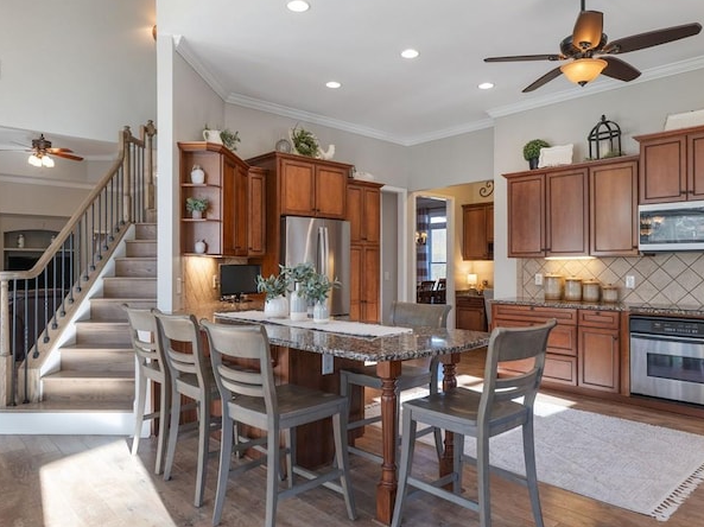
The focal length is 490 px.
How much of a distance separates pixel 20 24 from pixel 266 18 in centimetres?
462

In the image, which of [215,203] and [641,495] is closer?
[641,495]

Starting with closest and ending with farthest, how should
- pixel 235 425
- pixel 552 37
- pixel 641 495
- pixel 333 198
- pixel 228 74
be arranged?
pixel 641 495 → pixel 235 425 → pixel 552 37 → pixel 228 74 → pixel 333 198

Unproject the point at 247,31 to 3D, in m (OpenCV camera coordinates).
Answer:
(-0.86, -1.90, 4.03)

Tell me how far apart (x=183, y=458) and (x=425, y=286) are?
7.47m

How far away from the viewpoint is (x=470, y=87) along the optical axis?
5.21 m

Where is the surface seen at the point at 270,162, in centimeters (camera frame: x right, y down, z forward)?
(-90, -111, 538)

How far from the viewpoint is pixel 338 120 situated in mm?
6524

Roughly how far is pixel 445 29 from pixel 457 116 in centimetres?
247

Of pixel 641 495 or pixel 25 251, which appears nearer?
pixel 641 495

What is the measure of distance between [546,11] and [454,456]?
320cm

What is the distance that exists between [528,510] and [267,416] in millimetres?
1454

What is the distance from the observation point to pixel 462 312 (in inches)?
337

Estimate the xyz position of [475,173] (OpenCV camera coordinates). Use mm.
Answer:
(1678, -1219, 6667)

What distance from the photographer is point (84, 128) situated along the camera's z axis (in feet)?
22.6

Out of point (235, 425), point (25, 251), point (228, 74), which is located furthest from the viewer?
point (25, 251)

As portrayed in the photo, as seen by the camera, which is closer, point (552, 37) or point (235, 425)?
point (235, 425)

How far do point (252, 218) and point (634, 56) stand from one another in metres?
3.96

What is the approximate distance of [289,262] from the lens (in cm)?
532

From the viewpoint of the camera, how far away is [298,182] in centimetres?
548

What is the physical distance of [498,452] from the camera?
3337mm

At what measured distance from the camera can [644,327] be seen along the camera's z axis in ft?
14.0

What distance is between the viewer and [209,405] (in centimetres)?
271
